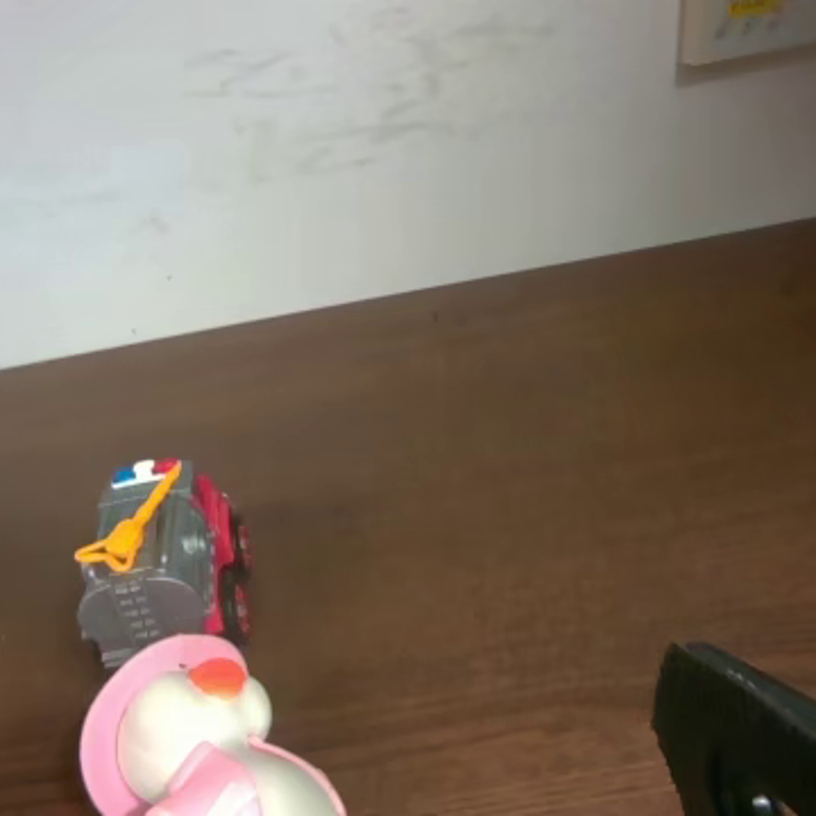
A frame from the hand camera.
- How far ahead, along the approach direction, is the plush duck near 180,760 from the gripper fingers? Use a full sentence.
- Counting only the direction the gripper points, the plush duck near 180,760 is ahead of the jaw tips by 9.2 cm.
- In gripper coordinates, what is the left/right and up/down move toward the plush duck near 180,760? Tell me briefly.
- Move 4.6 cm left and 12.8 cm down.
